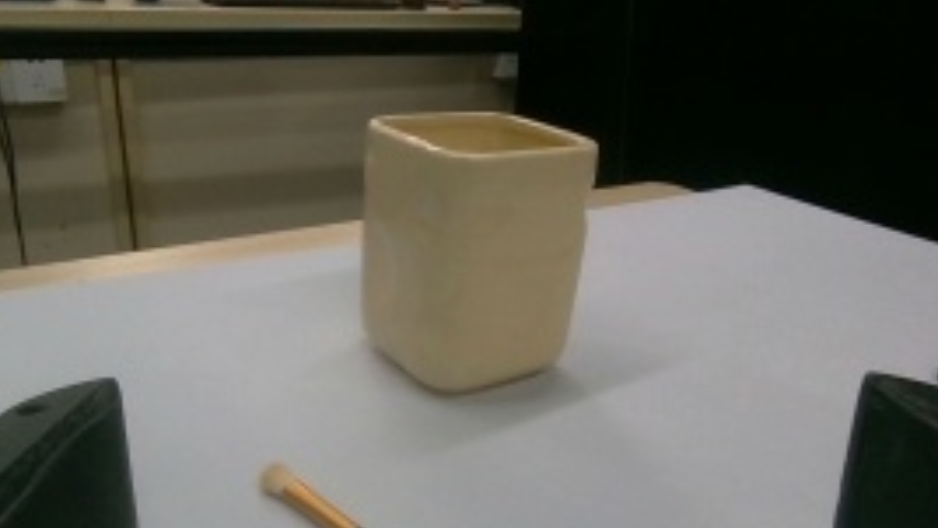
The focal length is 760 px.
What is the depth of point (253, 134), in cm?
155.1
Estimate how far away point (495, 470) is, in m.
0.297
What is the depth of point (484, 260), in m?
0.306
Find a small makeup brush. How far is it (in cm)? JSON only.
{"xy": [281, 487], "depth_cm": 27.2}
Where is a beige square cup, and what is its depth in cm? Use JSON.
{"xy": [477, 176], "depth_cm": 29.0}
